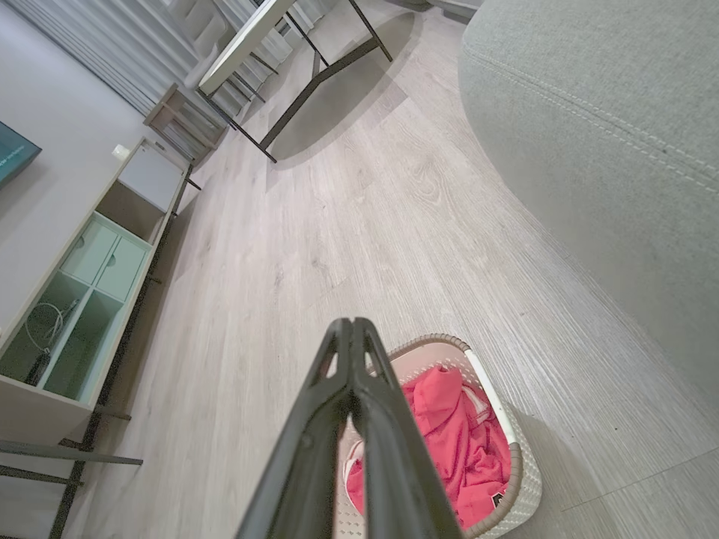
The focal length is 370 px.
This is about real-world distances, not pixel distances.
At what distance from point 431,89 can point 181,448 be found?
133.3cm

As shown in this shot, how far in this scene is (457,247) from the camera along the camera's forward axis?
75.0 centimetres

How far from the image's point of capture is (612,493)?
0.403 metres

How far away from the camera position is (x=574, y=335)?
517 mm

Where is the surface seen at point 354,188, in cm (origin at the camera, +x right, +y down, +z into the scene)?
(-1.6, -26.0, 117.9)

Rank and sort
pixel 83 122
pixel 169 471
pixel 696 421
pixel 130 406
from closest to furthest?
pixel 696 421 < pixel 169 471 < pixel 130 406 < pixel 83 122

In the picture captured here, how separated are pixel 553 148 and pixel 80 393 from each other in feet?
5.835

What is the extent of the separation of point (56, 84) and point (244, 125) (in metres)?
1.601

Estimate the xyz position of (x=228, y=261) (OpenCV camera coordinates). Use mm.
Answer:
(-568, -34, 1588)

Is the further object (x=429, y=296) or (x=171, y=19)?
(x=171, y=19)

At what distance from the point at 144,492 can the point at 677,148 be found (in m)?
1.394

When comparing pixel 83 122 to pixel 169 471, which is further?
pixel 83 122

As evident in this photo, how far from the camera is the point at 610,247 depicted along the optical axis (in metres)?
0.322

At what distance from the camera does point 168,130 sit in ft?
11.578

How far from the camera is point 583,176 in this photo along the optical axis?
1.003 feet

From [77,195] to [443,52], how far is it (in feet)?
8.170

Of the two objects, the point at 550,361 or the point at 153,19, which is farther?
the point at 153,19

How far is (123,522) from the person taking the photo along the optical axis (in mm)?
1063

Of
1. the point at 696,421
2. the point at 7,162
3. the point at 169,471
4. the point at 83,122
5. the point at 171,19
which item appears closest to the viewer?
the point at 696,421

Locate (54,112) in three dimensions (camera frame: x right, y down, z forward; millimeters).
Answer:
(-2373, -1222, 2745)

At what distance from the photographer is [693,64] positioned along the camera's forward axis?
204mm

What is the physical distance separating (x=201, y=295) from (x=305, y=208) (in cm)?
65.1

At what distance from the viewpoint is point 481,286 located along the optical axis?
26.06 inches
